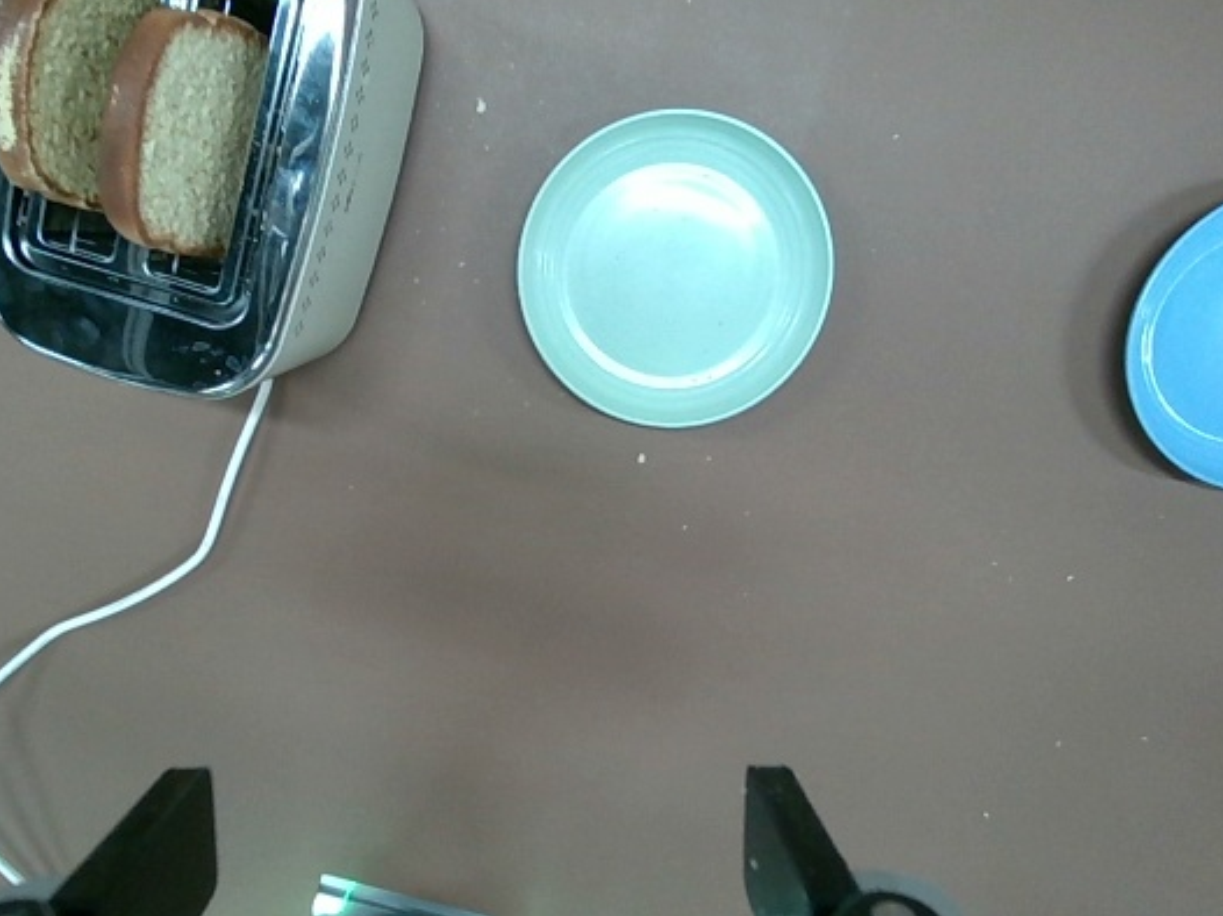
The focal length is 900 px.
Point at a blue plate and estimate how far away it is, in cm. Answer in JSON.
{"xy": [1214, 342], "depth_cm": 57.2}
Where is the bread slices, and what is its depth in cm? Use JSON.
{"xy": [208, 133], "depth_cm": 40.1}
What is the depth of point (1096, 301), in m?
0.582
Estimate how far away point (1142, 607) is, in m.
0.626
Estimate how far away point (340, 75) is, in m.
0.404
